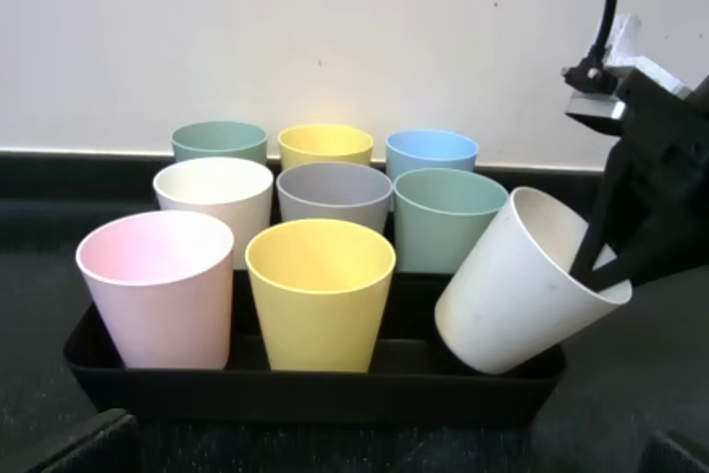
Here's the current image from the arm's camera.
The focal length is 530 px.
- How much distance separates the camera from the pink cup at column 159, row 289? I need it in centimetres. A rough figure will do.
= 24
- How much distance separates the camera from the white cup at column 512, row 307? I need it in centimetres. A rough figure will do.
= 25
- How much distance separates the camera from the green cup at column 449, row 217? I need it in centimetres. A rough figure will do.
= 32
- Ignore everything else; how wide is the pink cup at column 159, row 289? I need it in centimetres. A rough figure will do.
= 7
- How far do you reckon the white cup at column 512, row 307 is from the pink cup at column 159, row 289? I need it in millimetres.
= 165
